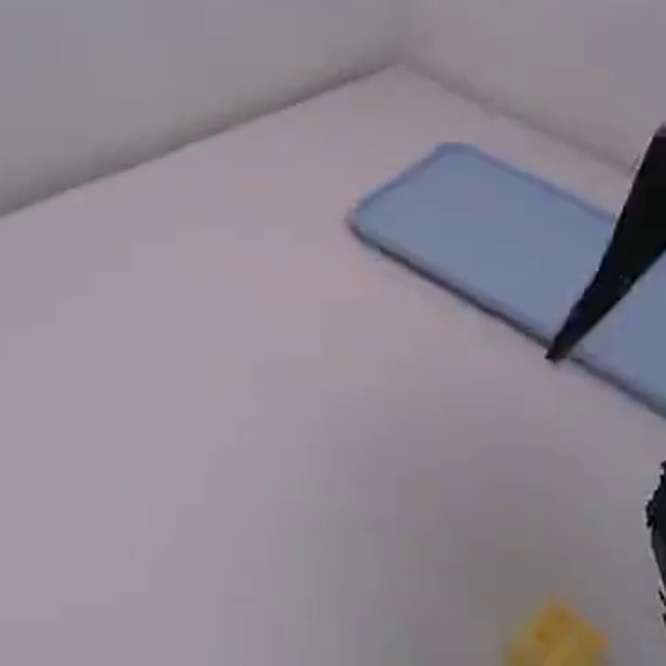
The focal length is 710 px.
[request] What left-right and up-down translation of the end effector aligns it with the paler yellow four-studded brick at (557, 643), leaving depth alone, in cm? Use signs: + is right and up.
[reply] [11.5, -23.5]
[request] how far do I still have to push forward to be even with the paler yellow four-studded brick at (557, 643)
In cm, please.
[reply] 14.2
